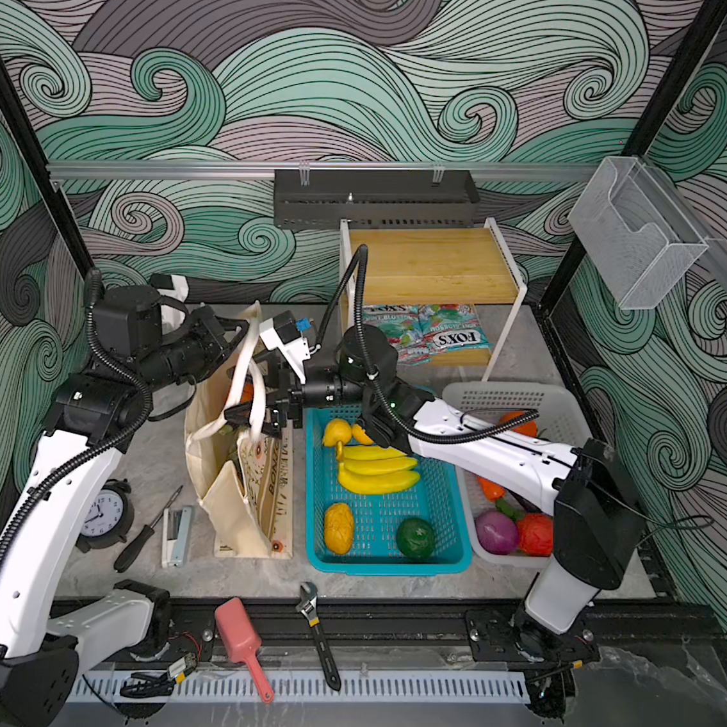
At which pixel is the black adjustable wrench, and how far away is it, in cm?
(307, 603), 77.5 cm
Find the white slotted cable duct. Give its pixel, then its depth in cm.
(504, 686), 71.2 cm
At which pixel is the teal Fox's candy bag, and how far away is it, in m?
(442, 327), 0.932 m
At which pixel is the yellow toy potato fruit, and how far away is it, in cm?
(339, 526), 81.9 cm
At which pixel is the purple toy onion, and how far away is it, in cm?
(497, 533), 79.7 cm
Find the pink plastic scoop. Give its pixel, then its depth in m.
(239, 635), 0.732 m
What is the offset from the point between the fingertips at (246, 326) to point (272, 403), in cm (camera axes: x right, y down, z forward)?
4.5, 9.8, -10.2
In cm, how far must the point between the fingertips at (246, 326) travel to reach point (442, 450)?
31.5
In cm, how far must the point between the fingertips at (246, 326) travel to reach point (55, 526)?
35.2
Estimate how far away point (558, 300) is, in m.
1.23
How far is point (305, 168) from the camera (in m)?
0.95
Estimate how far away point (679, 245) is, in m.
0.80
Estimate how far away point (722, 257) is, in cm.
73.0
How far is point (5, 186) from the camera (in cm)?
87.5
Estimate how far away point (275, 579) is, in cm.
80.9
